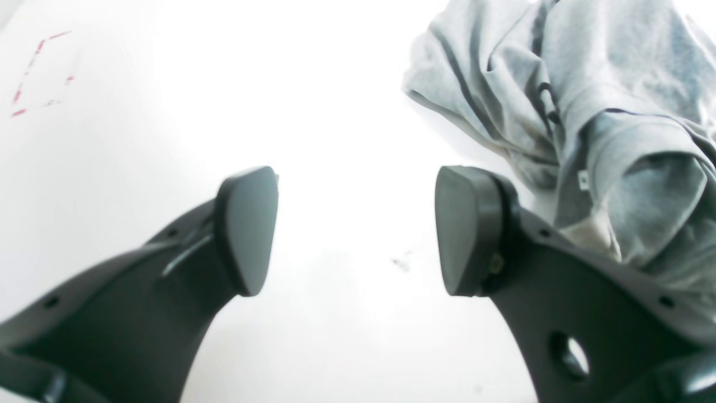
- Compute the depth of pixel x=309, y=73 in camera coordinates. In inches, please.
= 12.8
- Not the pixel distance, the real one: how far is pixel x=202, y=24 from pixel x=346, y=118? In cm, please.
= 25.9
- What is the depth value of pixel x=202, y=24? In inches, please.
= 15.2
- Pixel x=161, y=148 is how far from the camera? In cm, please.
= 28.6
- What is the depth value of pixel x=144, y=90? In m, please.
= 0.329
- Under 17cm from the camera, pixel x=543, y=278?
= Yes.
